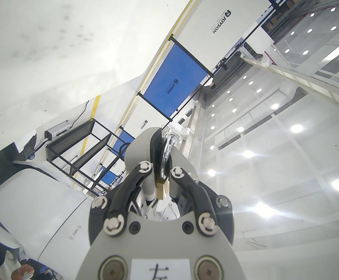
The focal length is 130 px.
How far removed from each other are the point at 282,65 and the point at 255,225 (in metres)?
6.11

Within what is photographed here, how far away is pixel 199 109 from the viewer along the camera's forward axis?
7.96m

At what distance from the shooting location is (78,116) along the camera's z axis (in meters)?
1.73

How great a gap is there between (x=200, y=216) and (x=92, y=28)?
283 mm

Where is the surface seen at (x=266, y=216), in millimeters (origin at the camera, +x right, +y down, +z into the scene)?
(3410, 2538, 4003)

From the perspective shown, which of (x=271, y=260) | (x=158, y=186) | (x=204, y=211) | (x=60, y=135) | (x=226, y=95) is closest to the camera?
(x=204, y=211)

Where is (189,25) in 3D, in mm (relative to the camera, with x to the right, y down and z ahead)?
(513, -2383, 2511)

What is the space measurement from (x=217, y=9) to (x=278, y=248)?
6.42 meters

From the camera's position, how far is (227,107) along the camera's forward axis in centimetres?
684.4

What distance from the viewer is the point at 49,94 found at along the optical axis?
0.22 meters

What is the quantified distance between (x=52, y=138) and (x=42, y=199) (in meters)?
1.48

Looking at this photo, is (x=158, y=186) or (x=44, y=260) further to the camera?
(x=44, y=260)

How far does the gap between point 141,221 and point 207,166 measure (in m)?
6.27

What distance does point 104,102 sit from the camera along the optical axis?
7.179 feet

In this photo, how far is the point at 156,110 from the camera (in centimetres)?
383.7

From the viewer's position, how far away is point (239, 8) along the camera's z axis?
211.7cm

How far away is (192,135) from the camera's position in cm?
713.5

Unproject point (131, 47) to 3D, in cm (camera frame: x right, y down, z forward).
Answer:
(-9.1, -25.3, 33.6)

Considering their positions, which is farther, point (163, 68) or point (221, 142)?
point (221, 142)

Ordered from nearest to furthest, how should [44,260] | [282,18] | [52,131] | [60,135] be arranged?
1. [44,260]
2. [52,131]
3. [60,135]
4. [282,18]

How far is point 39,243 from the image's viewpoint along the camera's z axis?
29.4 cm

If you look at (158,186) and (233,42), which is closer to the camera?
(158,186)

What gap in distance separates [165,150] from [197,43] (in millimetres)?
3364
